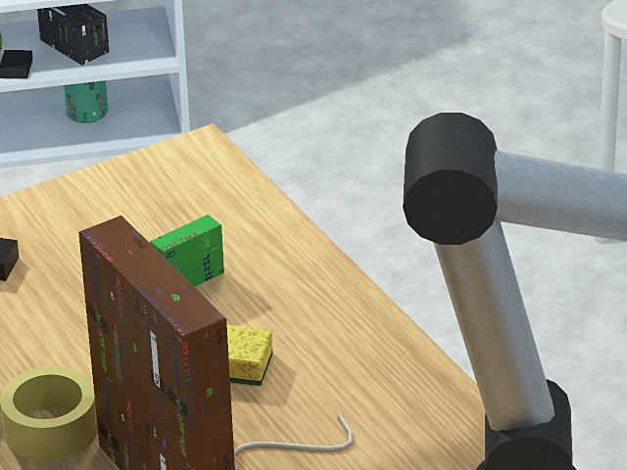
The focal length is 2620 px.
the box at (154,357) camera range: 2.63 metres
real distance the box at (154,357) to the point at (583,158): 2.25 metres
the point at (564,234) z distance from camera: 4.59 metres
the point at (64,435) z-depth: 2.84 metres
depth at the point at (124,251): 2.66 metres
